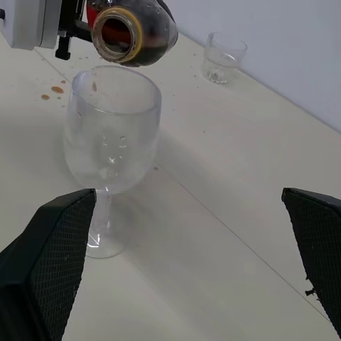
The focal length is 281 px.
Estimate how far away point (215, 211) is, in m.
0.362
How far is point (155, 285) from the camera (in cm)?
28.1
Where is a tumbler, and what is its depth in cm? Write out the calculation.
Location: (224, 57)
Endpoints: (204, 53), (239, 63)
Span in pixels = √((239 - 204)² + (63 - 53)²) = 36 px
Real span ≈ 7.6 cm
Distance = focal length × real span / span in pixels = 281 × 7.6 / 36 = 59.3 cm
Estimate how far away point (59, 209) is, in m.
0.076
